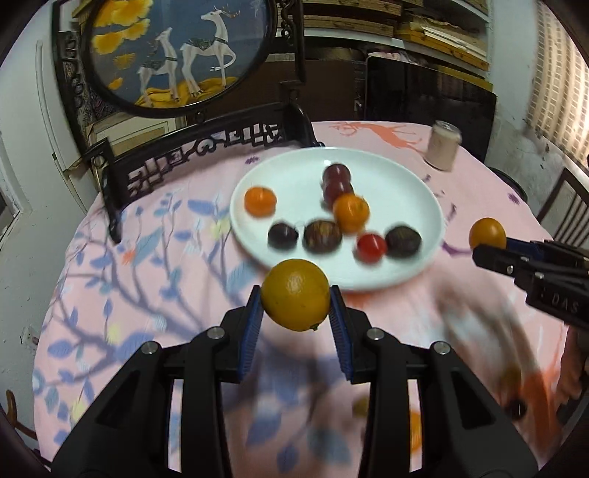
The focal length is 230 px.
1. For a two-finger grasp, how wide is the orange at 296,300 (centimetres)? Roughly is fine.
3 cm wide.
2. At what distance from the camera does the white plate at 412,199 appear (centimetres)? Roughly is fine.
It's 28 cm away.
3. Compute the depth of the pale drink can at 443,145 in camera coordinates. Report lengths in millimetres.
It's roughly 338 mm from the lens.
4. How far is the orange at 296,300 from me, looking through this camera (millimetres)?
Somewhere near 100 mm.
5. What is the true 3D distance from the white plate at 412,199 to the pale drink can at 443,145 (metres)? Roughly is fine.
approx 0.18 m
